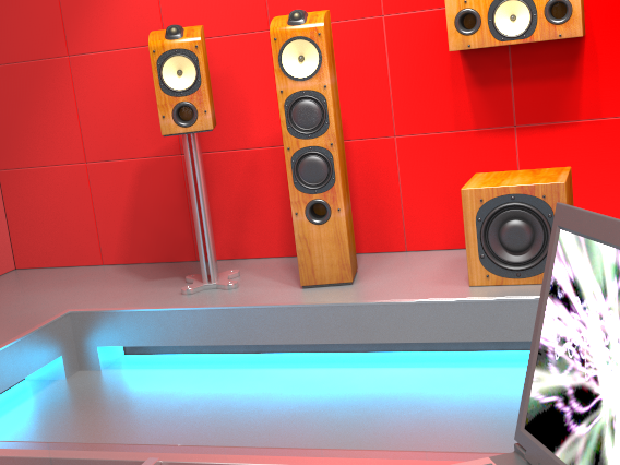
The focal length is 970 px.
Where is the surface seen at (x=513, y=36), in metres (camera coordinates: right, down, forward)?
(0.76, -0.73, 3.63)

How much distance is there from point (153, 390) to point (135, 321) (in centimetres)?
33

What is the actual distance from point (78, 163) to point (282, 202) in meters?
1.03

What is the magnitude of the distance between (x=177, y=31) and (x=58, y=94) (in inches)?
42.0

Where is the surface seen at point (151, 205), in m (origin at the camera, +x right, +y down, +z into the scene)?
(-0.74, -0.12, 4.52)

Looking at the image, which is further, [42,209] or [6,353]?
[42,209]

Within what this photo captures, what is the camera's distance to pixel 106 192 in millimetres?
4580

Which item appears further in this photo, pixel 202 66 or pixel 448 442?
pixel 202 66

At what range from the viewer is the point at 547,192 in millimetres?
3346

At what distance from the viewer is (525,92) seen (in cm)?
389

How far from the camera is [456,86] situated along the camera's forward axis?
3.97m

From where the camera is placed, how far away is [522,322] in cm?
329

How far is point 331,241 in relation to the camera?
370cm

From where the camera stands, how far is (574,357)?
37.3 inches

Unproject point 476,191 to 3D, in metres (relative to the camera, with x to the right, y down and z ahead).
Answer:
(0.59, -0.14, 3.42)

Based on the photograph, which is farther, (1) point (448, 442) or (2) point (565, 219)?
(1) point (448, 442)

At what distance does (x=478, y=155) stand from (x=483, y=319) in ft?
3.02

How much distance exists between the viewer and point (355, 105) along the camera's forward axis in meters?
4.12

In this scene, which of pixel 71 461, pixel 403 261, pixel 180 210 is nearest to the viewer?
pixel 71 461

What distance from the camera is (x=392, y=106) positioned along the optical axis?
4.07 m

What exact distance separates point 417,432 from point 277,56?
1.50 metres

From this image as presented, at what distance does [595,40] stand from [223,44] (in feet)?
5.12

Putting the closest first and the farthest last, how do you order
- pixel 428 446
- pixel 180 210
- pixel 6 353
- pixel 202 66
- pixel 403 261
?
pixel 428 446, pixel 6 353, pixel 202 66, pixel 403 261, pixel 180 210
